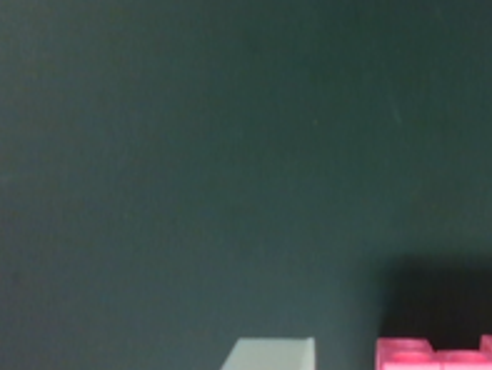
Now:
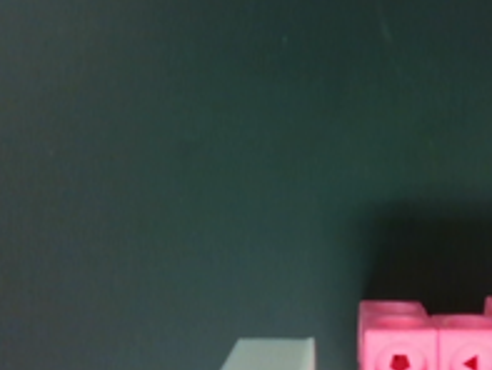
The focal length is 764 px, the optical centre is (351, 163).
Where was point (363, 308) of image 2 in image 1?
[380, 345]
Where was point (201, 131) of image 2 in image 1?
[245, 197]
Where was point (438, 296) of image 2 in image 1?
[441, 334]
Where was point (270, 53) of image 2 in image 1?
[303, 133]
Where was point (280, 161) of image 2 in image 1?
[310, 222]
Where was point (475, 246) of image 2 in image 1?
[472, 292]
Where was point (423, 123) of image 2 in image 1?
[428, 190]
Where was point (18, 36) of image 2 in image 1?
[97, 120]
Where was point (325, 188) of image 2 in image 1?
[348, 244]
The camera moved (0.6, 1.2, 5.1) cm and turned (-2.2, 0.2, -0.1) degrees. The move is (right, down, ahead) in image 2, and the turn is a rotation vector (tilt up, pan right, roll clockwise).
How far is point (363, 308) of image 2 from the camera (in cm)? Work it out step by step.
Match in image 1: (380, 345)
Lens distortion: small
Without the rotation = (380, 345) rotated by (2.2, -0.2, 0.1) degrees = (377, 314)
Parallax in x = 377 - 363 = 14 px
Pixels from centre = 377 - 351 = 26 px
Depth = (focal length * move right - pixels from centre * move ahead) / parallax = (764 * 0.6 - 26 * 5.1) / 14 = (458.4 - 132.6) / 14 = 325.8 / 14 = 23.3 cm
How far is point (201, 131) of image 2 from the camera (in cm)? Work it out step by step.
Match in image 1: (245, 197)
Lens distortion: small
Without the rotation = (245, 197) rotated by (2.2, -0.2, 0.1) degrees = (242, 167)
Parallax in x = 242 - 201 = 41 px
Pixels from centre = 242 - 351 = -109 px
Depth = (focal length * move right - pixels from centre * move ahead) / parallax = (764 * 0.6 - (-109) * 5.1) / 41 = (458.4 - (-555.9)) / 41 = 1014.3 / 41 = 24.7 cm
